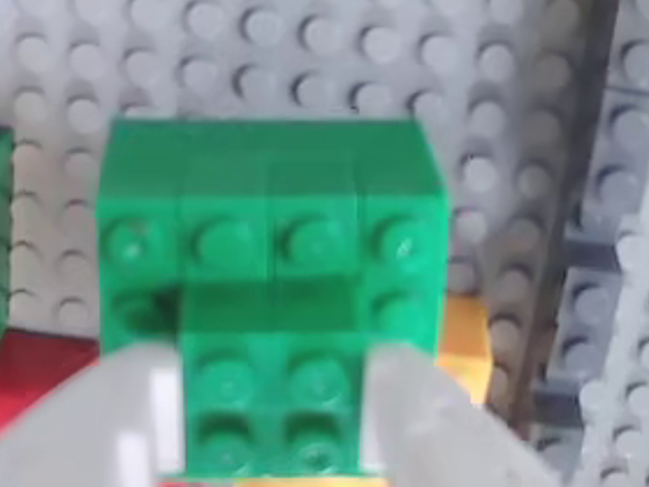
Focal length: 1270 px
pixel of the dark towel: not in view
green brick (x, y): x=274, y=295
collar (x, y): not in the image
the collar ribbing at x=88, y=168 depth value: not visible
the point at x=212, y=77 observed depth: 166mm
